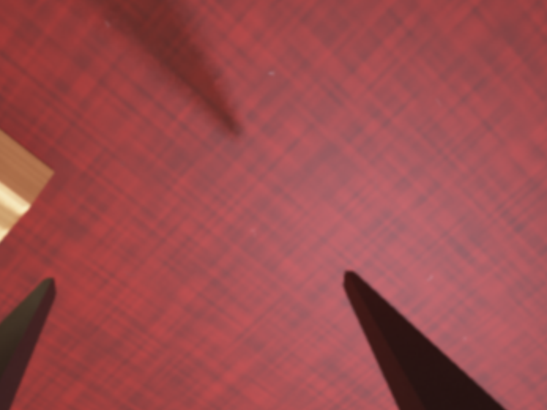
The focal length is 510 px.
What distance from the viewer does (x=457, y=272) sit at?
0.190 meters

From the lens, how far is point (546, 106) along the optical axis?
17.1 cm

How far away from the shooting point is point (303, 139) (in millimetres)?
161

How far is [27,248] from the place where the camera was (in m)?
0.160

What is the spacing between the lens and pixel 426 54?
0.158m

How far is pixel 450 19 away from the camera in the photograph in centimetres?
15.5

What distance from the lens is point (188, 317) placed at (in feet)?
0.591

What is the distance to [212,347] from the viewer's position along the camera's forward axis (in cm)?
18.7

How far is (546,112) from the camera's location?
17.2 cm
